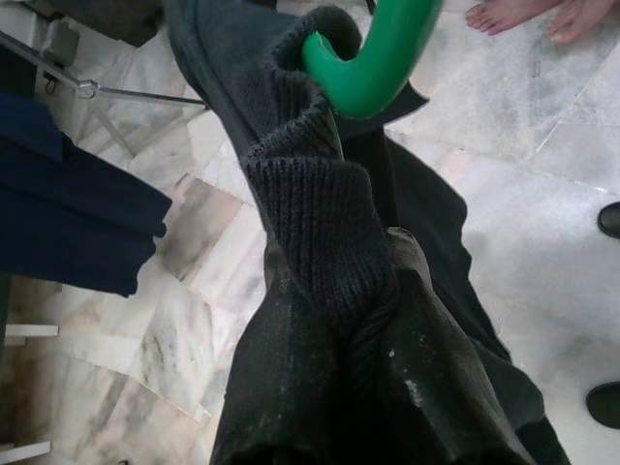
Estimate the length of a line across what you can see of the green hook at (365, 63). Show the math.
Real size ≈ 1.9 cm
Opposite edges: (320, 86), (431, 31)
Size in pixels = √((431 − 320)² + (86 − 31)²) = 124 px
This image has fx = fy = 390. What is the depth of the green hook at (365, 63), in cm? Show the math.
Distance = focal length × real size ÷ size in pixels = 390 × 1.9 ÷ 124 = 6.0 cm
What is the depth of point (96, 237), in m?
0.915
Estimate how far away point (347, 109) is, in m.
0.066
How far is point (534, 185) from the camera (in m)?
0.714
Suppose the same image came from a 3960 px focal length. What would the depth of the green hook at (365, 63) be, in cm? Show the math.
Distance = focal length × real size ÷ size in pixels = 3960 × 1.9 ÷ 124 = 60.7 cm
